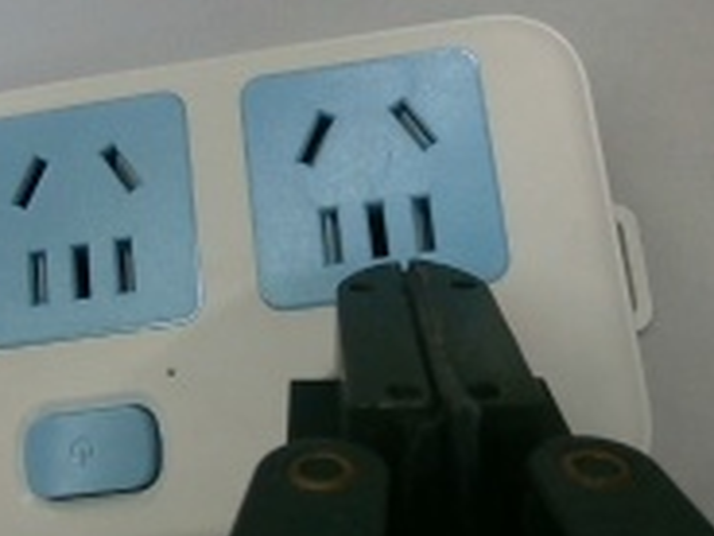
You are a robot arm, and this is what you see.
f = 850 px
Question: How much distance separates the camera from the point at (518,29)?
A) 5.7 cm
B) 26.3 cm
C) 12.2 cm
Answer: C)

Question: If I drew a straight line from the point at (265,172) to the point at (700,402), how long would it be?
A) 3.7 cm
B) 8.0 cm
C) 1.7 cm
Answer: B)

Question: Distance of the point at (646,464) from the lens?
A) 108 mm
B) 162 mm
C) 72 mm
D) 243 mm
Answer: C)

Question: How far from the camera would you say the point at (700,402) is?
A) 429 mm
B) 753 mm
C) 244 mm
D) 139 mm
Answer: D)

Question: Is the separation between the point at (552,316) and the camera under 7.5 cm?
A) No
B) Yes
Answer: A)

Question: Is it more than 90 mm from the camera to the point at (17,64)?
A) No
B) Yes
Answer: B)

